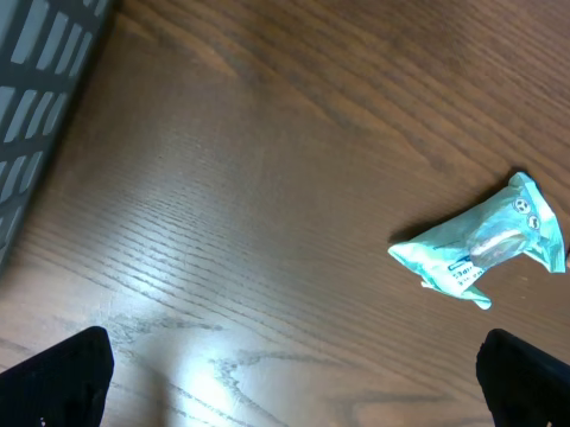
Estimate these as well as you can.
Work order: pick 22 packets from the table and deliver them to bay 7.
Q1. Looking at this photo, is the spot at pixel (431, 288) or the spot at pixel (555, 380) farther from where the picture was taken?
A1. the spot at pixel (431, 288)

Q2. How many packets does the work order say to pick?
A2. 22 packets

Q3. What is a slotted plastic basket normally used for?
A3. It is normally used for holding or carrying things.

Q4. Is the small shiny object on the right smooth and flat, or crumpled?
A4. It is crumpled.

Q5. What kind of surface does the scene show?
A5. It is a brown surface with a wood-grain pattern.

